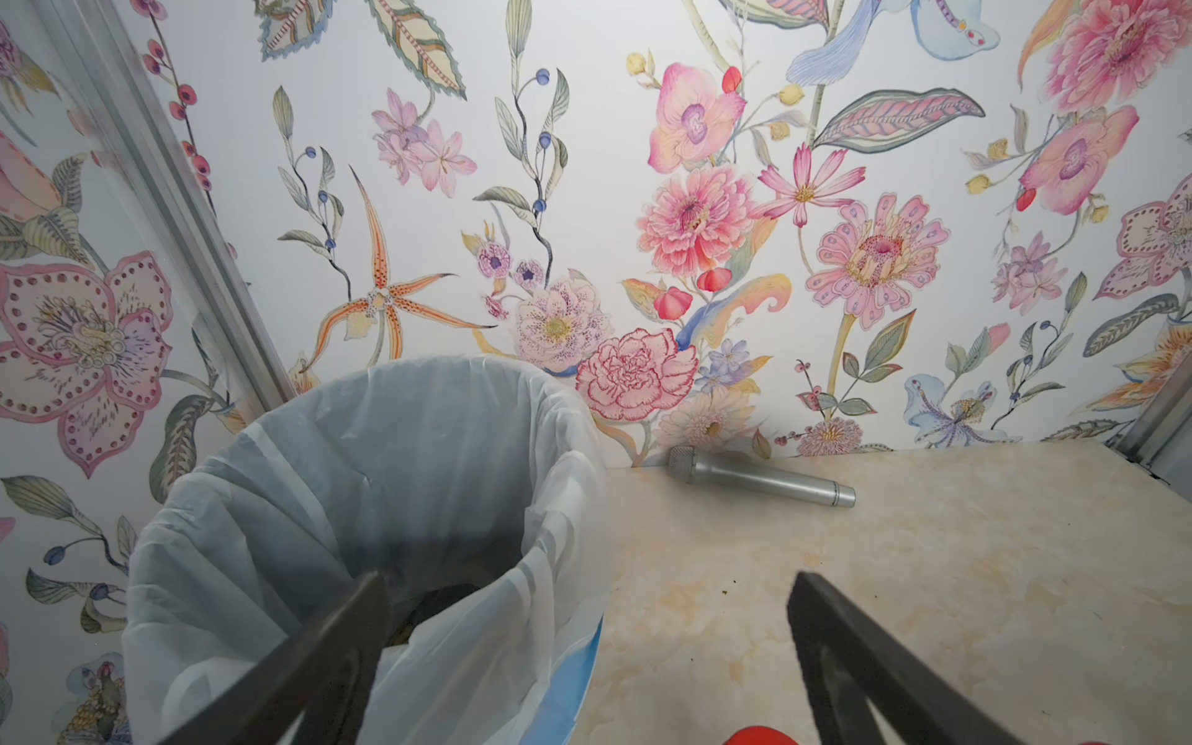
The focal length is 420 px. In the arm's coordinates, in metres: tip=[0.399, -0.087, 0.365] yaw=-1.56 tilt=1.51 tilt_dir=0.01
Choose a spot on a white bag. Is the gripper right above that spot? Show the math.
White bag: pixel (290, 489)
Going straight down, the gripper lands: below the image
Offset right in the image ≈ -0.219 m
Offset up in the image ≈ 0.162 m
Image right, in the arm's axes = (cos(yaw), sin(yaw)) = (cos(-1.56), sin(-1.56)) = (0.011, -1.000)
Image up, in the arm's axes = (-sin(yaw), cos(yaw)) = (1.000, 0.011)
Move = offset right · image right + offset up · image up = -0.219 · (0.011, -1.000) + 0.162 · (1.000, 0.011) = (0.160, 0.221) m
Goal = tip + move = (0.399, -0.087) + (0.160, 0.221) = (0.559, 0.134) m
Length of the move = √(0.160² + 0.221²) = 0.273 m
Lined up (within 0.02 m)? 0.273 ≥ 0.02, so no
